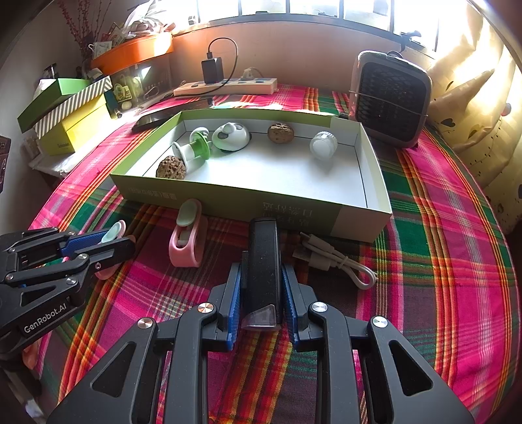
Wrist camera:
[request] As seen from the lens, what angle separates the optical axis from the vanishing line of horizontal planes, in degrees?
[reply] 49
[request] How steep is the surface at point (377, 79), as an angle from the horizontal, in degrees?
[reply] 84
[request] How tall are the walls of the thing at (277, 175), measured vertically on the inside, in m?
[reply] 0.03
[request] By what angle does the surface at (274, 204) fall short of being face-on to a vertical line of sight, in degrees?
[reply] 88
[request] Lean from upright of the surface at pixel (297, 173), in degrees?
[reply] 88
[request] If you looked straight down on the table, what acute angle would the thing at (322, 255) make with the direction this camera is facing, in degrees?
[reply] 63
